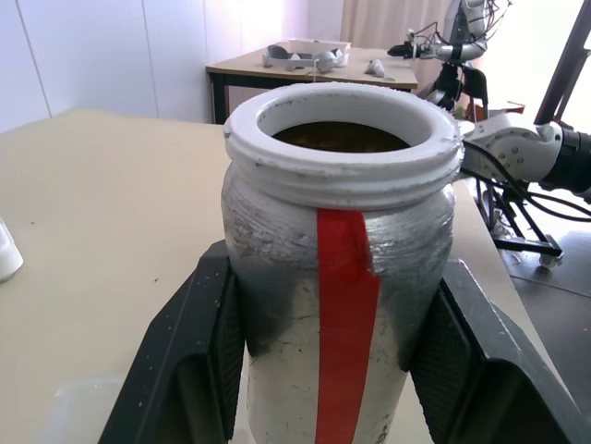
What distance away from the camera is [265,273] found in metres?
0.063

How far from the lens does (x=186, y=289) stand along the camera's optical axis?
70mm

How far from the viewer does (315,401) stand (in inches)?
2.98

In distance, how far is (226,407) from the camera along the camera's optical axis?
6.8cm

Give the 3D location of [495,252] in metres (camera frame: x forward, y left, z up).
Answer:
(0.356, -0.198, -0.029)

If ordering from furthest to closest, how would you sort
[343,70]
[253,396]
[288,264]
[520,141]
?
[343,70], [520,141], [253,396], [288,264]

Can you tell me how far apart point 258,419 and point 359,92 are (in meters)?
0.081

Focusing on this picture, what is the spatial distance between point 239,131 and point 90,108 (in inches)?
36.84

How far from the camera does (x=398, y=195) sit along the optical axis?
56 mm

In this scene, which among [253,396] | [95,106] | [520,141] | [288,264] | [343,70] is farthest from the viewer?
[343,70]

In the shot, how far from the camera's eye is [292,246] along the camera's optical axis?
0.059 metres

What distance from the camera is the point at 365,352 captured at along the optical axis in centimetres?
6.7

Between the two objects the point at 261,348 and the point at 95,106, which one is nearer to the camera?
the point at 261,348

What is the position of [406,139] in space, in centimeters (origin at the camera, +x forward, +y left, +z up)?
(7.1, -2.2, 1.7)

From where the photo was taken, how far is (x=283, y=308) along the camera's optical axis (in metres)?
0.065

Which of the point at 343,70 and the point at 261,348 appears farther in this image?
the point at 343,70

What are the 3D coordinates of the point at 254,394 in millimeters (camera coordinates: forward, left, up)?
(90, 10, -43)

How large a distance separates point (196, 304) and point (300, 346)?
0.021 meters

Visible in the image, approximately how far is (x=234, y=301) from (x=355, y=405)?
0.034m

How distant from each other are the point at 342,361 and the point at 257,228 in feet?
0.099

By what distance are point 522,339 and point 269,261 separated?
45mm

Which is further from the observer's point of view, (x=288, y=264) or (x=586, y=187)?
(x=586, y=187)

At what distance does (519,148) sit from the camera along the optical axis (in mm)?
336
